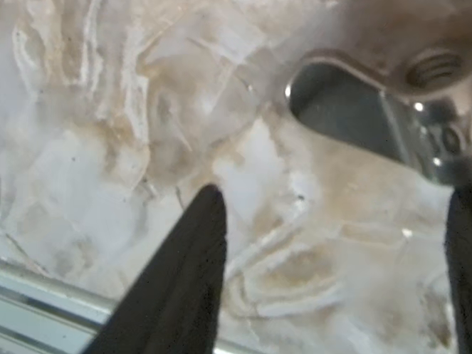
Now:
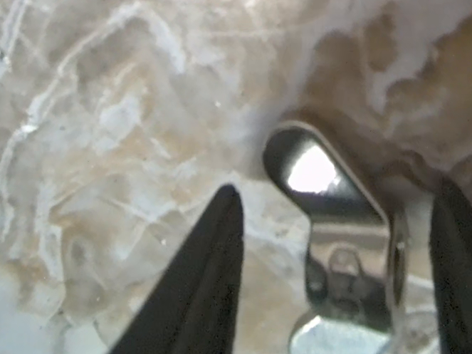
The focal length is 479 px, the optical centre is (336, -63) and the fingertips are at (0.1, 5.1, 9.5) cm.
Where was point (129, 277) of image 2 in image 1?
[214, 133]
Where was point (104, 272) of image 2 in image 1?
[188, 129]
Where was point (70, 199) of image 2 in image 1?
[157, 43]
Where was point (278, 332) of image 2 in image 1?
[370, 194]
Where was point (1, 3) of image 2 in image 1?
out of view
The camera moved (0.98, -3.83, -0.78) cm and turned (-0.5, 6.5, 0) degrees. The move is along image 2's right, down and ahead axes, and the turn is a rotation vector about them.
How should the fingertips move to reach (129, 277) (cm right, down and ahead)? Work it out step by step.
In image 1: (214, 133)
Lens distortion: small
Corrected for the turn = (214, 133) rotated by (0.5, -6.5, 0) degrees = (155, 135)
Parallax in y = 135 - 277 = -142 px
Pixels from centre = 135 - (-63) = 198 px
Depth = (focal length × move down - pixels from centre × move ahead) / parallax = (479 × (-3.83) - 198 × (-0.78)) / (-142) = (-1834.57 - (-154.44)) / (-142) = -1680.13 / (-142) = 11.8 cm
Right of the camera ≈ -5.1 cm
Down from the camera ≈ 7.8 cm
From the fingertips = (right, down, depth) - fingertips = (-5.1, 7.8, 11.8) - (0.1, 5.1, 9.5) = (-5.2, 2.7, 2.3) cm
Would the fingertips close on that exact spot? no
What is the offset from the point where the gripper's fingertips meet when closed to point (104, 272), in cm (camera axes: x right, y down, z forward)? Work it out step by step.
In image 1: (188, 129)
Lens distortion: small
Corrected for the turn = (188, 129) rotated by (0.5, -6.5, 0) degrees = (127, 132)
Parallax in y = 132 - 272 = -140 px
Pixels from centre = 132 - (-63) = 195 px
Depth = (focal length × move down - pixels from centre × move ahead) / parallax = (479 × (-3.83) - 195 × (-0.78)) / (-140) = (-1834.57 - (-152.1)) / (-140) = -1682.47 / (-140) = 12.0 cm
Right of the camera ≈ -5.8 cm
Down from the camera ≈ 7.8 cm
From the fingertips = (right, down, depth) - fingertips = (-5.8, 7.8, 12.0) - (0.1, 5.1, 9.5) = (-5.9, 2.7, 2.5) cm
Would the fingertips close on that exact spot? no
